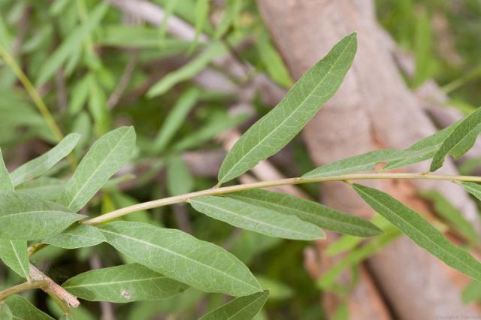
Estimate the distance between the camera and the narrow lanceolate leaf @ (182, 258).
About 31.3 centimetres from the camera.
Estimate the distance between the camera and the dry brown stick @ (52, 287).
About 31.3 centimetres from the camera.
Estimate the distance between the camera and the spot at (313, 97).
About 33.3 centimetres from the camera.
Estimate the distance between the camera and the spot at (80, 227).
About 31.8 centimetres from the camera.
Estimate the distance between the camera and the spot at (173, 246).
About 31.5 centimetres from the camera.
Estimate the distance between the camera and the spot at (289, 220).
About 31.3 centimetres from the camera.
